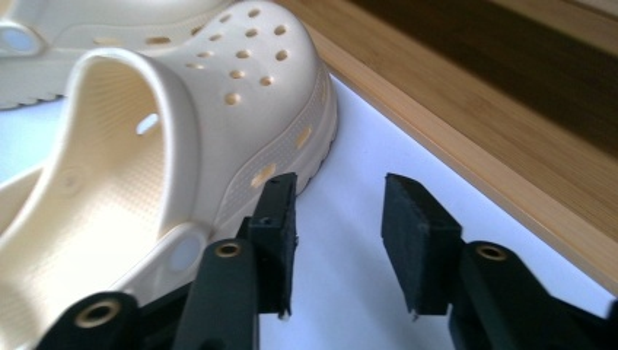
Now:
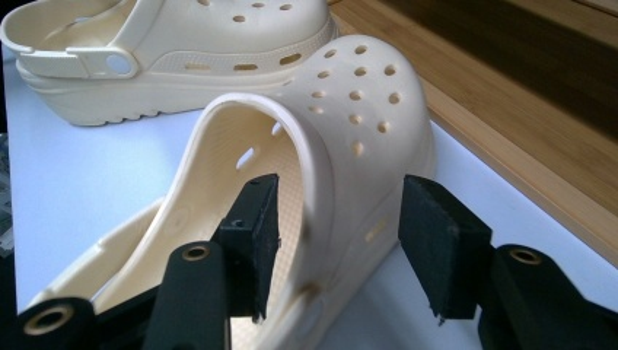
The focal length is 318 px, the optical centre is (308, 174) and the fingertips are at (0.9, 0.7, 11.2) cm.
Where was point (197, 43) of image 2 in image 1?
[101, 16]
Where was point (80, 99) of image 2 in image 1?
out of view
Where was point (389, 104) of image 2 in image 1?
[276, 60]
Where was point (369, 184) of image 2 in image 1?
[246, 131]
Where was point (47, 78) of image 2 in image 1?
out of view
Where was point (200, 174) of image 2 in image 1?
[87, 134]
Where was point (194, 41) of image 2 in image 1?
[97, 14]
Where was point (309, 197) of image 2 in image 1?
[168, 142]
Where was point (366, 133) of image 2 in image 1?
[246, 86]
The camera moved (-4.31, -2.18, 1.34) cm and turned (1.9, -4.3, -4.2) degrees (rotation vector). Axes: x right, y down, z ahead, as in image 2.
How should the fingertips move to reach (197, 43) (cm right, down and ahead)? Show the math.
In image 1: (101, 16)
Lens distortion: small
Corrected for the turn = (101, 16) rotated by (-1.9, 4.3, 4.2) degrees = (147, 22)
Disparity in x = 147 - 197 = -50 px
Pixels from centre = 147 - 308 = -161 px
Depth = (focal length * move right - pixels from centre * move ahead) / disparity = (318 * (-4.31) - (-161) * 1.34) / (-50) = (-1370.58 - (-215.74)) / (-50) = -1154.84 / (-50) = 23.1 cm
Right of the camera = (x - centre x) * depth / focal length = (197 - 308) * 23.1 / 318 = -8.1 cm
Down from the camera = (y - centre y) * depth / focal length = (43 - 174) * 23.1 / 318 = -9.5 cm
From the fingertips = (right, down, depth) - fingertips = (-8.1, -9.5, 23.1) - (0.9, 0.7, 11.2) = (-9.0, -10.2, 11.9) cm
Would closing now pinch that exact spot? no
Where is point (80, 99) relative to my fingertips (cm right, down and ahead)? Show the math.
In image 1: out of view, so can't triangulate
Depth ≈ 24.8 cm
Right of the camera ≈ -18.0 cm
Down from the camera ≈ -5.9 cm
From the fingertips = (right, down, depth) - fingertips = (-18.0, -5.9, 24.8) - (0.9, 0.7, 11.2) = (-18.9, -6.6, 13.6) cm
Would closing now pinch that exact spot? no
